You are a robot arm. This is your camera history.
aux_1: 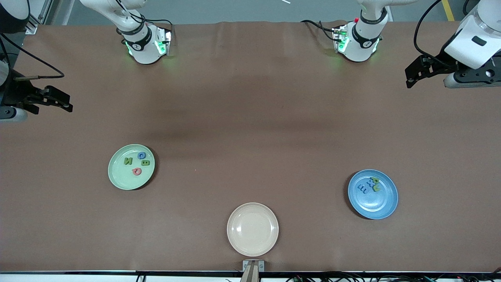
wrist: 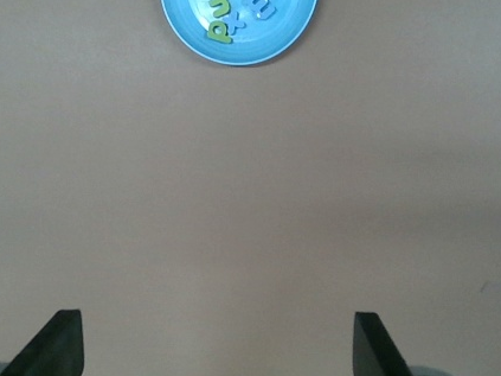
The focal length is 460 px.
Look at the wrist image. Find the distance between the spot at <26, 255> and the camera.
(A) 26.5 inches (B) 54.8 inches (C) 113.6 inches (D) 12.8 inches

A

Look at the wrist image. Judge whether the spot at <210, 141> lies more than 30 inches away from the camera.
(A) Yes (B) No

B

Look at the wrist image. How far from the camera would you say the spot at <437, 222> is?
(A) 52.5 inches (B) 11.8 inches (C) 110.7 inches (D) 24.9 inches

D

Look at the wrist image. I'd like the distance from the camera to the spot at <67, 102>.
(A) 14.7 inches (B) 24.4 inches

B

